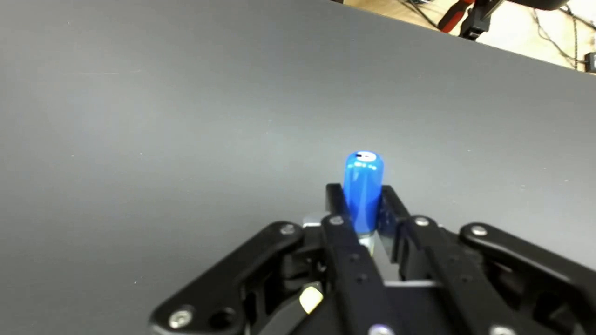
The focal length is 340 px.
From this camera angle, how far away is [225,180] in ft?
1.173

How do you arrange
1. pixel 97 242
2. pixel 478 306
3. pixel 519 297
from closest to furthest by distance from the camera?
pixel 478 306 → pixel 519 297 → pixel 97 242

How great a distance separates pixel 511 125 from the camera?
374 millimetres

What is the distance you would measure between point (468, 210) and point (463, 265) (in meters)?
0.295

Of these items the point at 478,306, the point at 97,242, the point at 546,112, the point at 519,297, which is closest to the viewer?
the point at 478,306

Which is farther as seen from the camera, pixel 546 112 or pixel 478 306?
pixel 546 112

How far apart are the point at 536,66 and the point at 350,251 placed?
1.328 ft

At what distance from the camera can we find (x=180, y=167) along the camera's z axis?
0.358m

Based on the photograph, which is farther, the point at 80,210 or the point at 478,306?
the point at 80,210

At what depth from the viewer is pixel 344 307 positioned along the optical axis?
79 mm

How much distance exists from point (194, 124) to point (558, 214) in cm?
39.8

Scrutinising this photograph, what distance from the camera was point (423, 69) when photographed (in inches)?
15.03

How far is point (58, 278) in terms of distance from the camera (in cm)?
33.8

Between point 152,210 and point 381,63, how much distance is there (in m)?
0.292

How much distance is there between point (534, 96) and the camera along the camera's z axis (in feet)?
1.247

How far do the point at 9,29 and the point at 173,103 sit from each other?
0.202 m

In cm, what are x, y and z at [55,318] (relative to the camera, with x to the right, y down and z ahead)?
(-23.7, 14.5, 33.2)

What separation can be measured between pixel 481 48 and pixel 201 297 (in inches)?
16.32

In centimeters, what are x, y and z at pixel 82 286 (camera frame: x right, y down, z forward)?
(-21.5, 11.6, 33.7)

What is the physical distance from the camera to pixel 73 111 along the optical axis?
364 millimetres

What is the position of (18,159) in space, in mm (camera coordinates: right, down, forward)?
(-292, -10, 355)

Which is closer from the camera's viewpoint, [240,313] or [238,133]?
[240,313]

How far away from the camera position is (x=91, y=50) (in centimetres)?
37.5
